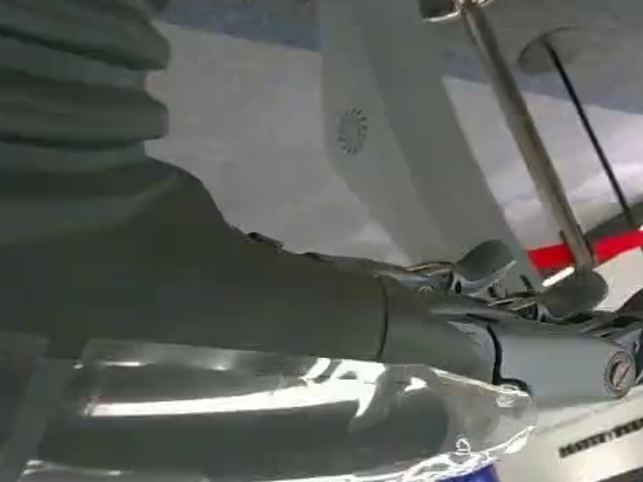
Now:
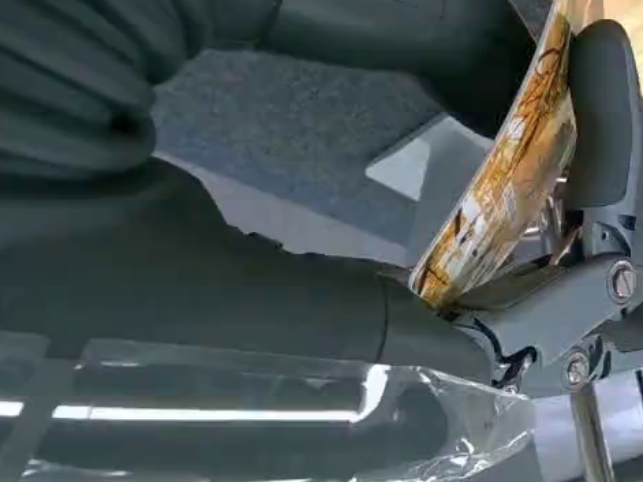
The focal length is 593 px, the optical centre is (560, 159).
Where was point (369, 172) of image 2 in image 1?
out of view
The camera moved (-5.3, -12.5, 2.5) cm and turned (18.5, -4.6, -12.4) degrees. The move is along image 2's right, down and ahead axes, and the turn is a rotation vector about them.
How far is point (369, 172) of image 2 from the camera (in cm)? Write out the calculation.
Same point in image 1: out of view, so can't triangulate
Depth by eye ≈ 142.3 cm
